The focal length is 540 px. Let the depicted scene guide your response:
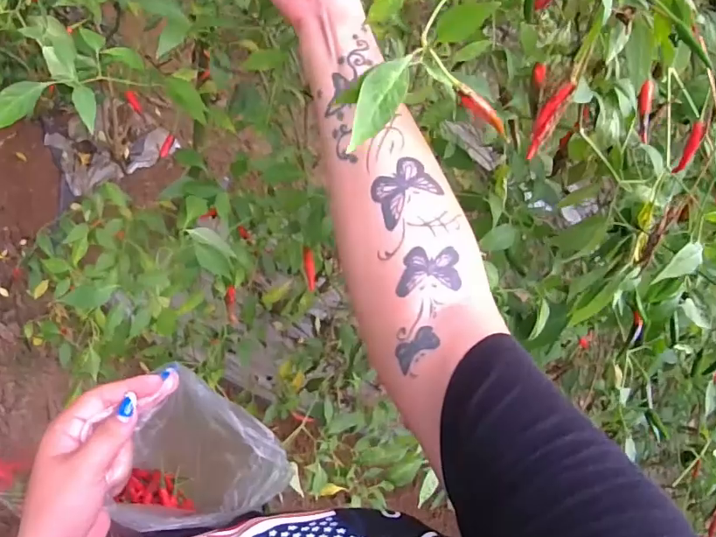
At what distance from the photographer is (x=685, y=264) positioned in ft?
0.943

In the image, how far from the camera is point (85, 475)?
0.264 metres

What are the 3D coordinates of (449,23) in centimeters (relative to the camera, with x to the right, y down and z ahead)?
(5.0, -11.4, 23.7)

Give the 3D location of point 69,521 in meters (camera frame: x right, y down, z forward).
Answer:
(-0.156, 0.152, 0.254)

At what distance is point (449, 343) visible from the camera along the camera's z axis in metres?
0.295

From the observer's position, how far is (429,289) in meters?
0.317

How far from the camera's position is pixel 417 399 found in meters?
0.299

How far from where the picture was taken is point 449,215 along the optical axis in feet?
1.074

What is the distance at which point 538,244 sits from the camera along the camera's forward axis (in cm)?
52.3

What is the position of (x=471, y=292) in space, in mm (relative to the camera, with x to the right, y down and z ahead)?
(70, 15, 321)

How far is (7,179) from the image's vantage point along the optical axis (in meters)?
1.430

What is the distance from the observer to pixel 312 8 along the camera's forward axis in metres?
0.350
